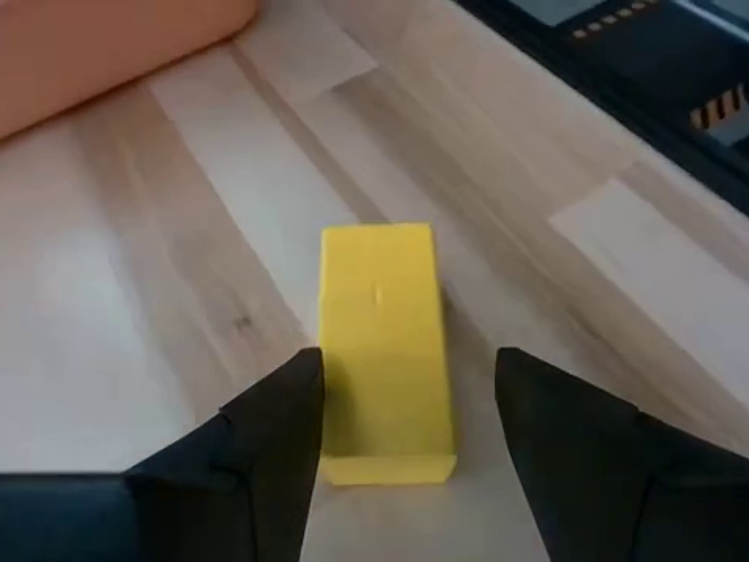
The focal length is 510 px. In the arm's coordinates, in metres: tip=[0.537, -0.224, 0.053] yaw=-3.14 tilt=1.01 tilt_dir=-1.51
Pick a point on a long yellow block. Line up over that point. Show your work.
Long yellow block: at (386, 347)
Going straight down, the gripper lands at: (408, 380)
Gap right in the picture ≈ -0.005 m
Gap up in the picture ≈ 0.008 m
Picture right, in the arm's axes = (cos(yaw), sin(yaw)) = (cos(-3.14), sin(-3.14)) = (-1.000, -0.002)
Picture up, in the arm's axes = (-sin(yaw), cos(yaw)) = (0.002, -1.000)
Move = gap right * picture right + gap up * picture up = -0.005 * (-1.000, -0.002) + 0.008 * (0.002, -1.000) = (0.005, -0.008) m
New position = tip + move = (0.537, -0.224) + (0.005, -0.008) = (0.542, -0.232) m
Length of the move = sqrt(0.005^2 + (-0.008)^2) = 0.009 m
Lined up already (within 0.02 m)? 0.009 < 0.02, so yes
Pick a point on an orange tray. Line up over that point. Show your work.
Orange tray: at (30, 71)
Going straight down, the gripper lands at: (408, 380)
Gap right in the picture ≈ -0.134 m
Gap up in the picture ≈ 0.124 m
Picture right, in the arm's axes = (cos(yaw), sin(yaw)) = (cos(-3.14), sin(-3.14)) = (-1.000, -0.002)
Picture up, in the arm's axes = (-sin(yaw), cos(yaw)) = (0.002, -1.000)
Move = gap right * picture right + gap up * picture up = -0.134 * (-1.000, -0.002) + 0.124 * (0.002, -1.000) = (0.134, -0.124) m
New position = tip + move = (0.537, -0.224) + (0.134, -0.124) = (0.671, -0.348) m
Length of the move = sqrt(0.134^2 + (-0.124)^2) = 0.183 m
Lined up already (within 0.02 m)? 0.183 >= 0.02, so no
